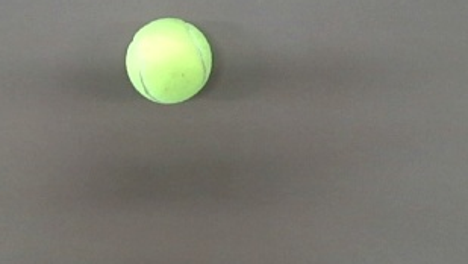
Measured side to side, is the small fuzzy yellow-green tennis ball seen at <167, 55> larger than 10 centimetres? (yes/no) no
